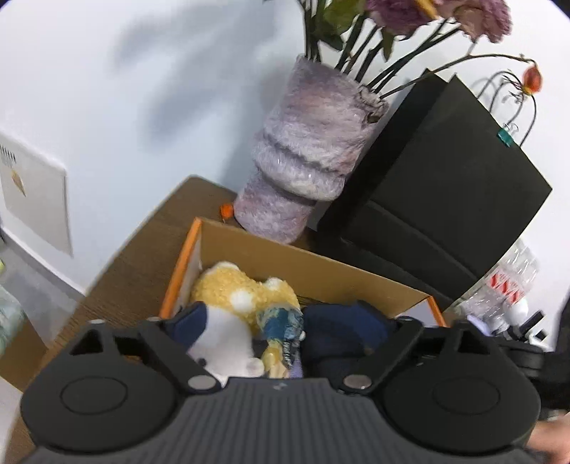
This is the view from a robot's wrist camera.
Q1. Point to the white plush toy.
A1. x=224, y=342

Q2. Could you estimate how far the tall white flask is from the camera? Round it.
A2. not in this picture

